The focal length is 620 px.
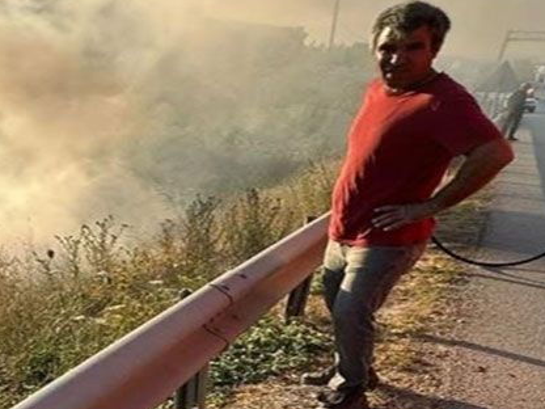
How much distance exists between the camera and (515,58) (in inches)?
2148

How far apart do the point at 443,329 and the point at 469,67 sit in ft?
116

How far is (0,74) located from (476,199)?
11535 mm

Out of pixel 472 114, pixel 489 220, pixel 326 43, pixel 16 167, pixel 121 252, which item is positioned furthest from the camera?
pixel 326 43

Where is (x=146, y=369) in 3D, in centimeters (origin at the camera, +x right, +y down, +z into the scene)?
(-43, 55, 205)

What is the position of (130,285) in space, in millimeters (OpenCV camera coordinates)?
(-1074, 600, 4550)

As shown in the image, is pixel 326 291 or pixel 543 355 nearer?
pixel 326 291

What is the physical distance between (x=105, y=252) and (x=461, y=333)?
254 centimetres

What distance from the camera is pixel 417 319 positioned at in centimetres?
430

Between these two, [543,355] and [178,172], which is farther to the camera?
[178,172]

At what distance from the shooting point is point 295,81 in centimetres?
2116

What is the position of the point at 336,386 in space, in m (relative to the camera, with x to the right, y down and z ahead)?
(0.22, 0.78, 2.93)

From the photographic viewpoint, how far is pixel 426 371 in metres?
3.55

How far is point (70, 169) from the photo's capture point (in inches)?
515

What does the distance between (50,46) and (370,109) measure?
14.1 metres

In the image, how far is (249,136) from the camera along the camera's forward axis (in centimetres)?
1624

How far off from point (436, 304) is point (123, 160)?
1044 cm

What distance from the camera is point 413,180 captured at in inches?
112

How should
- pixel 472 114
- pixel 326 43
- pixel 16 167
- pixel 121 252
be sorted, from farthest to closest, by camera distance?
pixel 326 43 > pixel 16 167 > pixel 121 252 > pixel 472 114

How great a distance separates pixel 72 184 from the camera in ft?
40.0

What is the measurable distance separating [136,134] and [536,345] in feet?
40.2

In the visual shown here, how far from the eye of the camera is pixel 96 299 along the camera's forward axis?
167 inches

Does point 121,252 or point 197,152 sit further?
point 197,152
